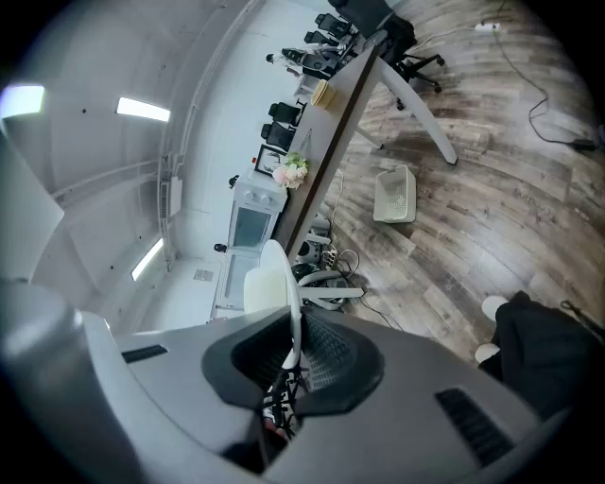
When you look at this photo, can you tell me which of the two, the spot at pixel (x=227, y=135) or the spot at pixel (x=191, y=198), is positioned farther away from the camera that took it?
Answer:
spot at pixel (x=191, y=198)
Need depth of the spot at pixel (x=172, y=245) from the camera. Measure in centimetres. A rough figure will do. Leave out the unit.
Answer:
357
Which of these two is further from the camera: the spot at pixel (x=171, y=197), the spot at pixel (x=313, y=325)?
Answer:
spot at pixel (x=171, y=197)
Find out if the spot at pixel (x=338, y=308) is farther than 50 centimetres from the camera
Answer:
yes
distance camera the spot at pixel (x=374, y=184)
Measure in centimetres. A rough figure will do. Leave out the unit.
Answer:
118
